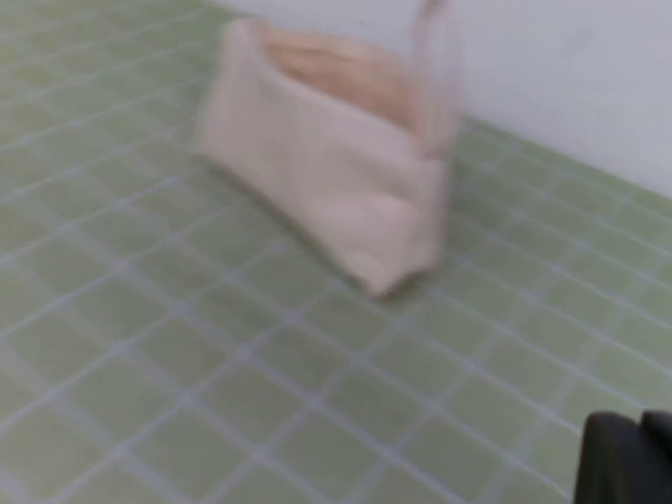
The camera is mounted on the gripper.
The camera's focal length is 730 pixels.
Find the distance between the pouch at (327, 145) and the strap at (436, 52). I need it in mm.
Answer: Roughly 76 millimetres in a straight line.
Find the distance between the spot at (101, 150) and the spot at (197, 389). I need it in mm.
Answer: Roughly 220 millimetres in a straight line.
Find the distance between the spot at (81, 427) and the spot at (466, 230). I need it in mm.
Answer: Roughly 287 millimetres in a straight line.
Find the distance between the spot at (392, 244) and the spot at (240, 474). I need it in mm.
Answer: Roughly 155 millimetres in a straight line.
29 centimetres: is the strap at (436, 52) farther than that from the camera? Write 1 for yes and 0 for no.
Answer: 1
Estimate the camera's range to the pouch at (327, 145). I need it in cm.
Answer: The camera is 40 centimetres from the pouch at (327, 145).
